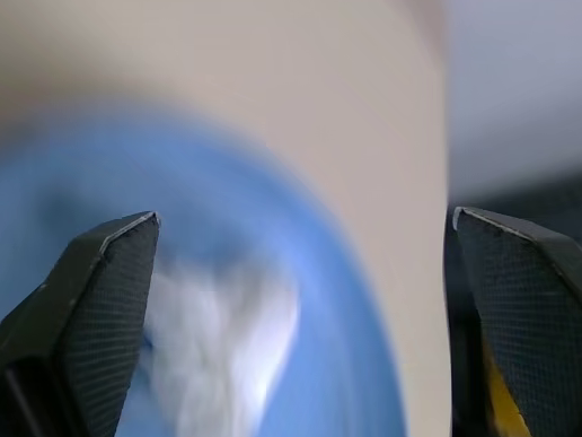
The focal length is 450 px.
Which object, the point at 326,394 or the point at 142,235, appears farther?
the point at 326,394

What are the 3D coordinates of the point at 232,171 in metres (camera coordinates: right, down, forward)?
(-0.022, -0.018, 0.171)

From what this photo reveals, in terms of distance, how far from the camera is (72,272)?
6.5 centimetres

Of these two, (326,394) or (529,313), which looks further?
(326,394)

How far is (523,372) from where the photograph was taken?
80 mm

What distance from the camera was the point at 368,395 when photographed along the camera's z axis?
0.646 ft

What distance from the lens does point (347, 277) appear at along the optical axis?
0.680 feet

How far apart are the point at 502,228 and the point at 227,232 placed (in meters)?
0.097

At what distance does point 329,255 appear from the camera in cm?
20.2

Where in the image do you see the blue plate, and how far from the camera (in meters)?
(340, 382), 0.186 meters

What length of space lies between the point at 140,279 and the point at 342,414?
0.125m

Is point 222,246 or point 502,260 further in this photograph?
point 222,246

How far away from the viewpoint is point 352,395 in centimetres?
18.9

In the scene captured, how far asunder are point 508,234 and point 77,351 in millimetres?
75

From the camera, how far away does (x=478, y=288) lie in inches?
3.79

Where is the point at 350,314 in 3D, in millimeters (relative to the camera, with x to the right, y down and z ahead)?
(26, 42, 202)

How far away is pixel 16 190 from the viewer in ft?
0.352

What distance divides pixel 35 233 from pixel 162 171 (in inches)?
1.86
